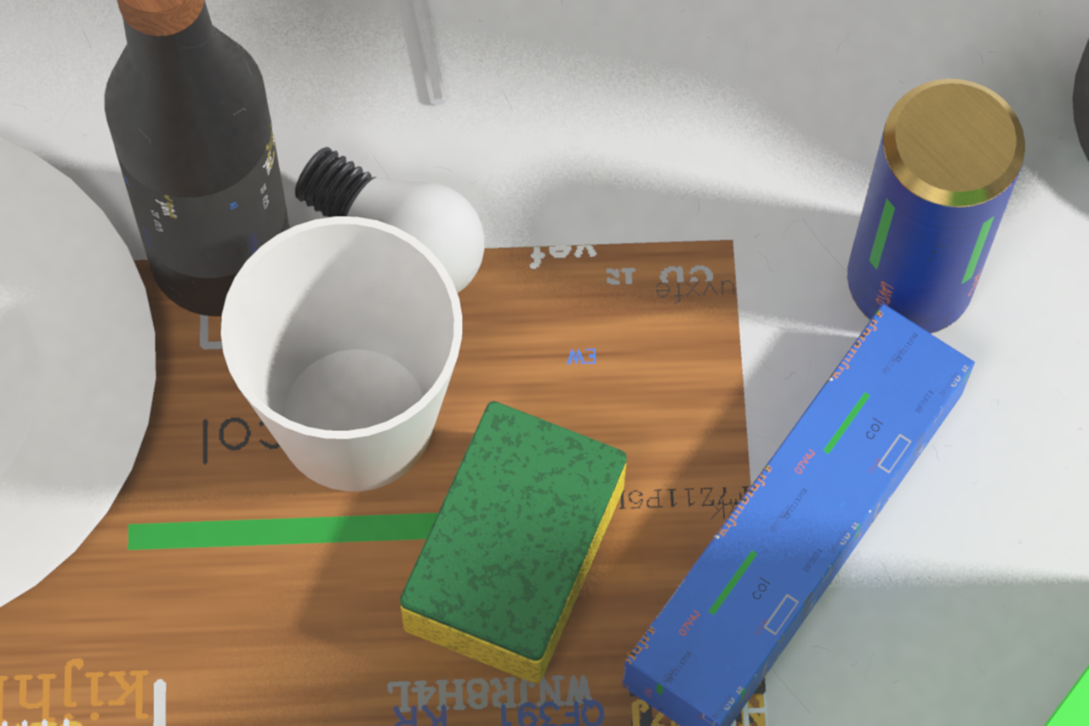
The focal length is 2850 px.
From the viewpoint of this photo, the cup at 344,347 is 45.8 inches away.
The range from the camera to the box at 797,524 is 43.4 inches.
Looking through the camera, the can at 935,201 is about 41.5 inches away.
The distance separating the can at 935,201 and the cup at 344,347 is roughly 10.1 inches.
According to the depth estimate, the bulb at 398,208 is 44.9 inches from the camera.
